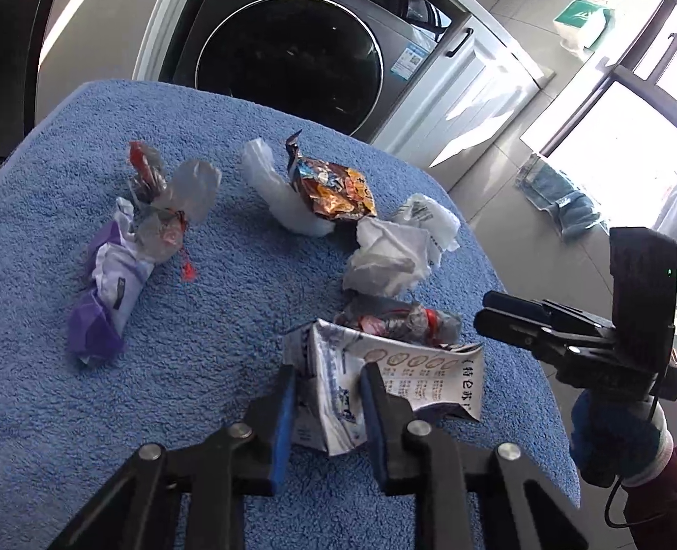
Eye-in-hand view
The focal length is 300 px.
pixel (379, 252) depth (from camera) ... 18.1 cm
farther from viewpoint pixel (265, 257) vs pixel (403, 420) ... pixel (265, 257)
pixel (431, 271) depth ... 30.1 cm
